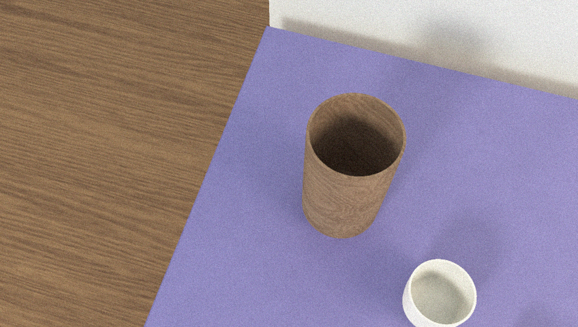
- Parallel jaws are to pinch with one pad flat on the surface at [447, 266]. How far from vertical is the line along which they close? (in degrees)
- about 88°
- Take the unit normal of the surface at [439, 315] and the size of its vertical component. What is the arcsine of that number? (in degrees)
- about 90°
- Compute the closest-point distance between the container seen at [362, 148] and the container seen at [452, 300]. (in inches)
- about 3.0 inches
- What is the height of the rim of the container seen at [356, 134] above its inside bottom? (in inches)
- about 6.6 inches
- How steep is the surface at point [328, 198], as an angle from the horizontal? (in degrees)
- about 90°
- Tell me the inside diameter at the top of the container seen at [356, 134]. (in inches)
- about 3.7 inches
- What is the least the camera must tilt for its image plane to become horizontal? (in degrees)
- about 27°
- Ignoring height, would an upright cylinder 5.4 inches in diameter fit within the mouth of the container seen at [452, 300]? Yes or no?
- no
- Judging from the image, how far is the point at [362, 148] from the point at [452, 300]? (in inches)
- about 8.1 inches
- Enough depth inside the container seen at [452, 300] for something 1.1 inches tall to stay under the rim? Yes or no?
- yes
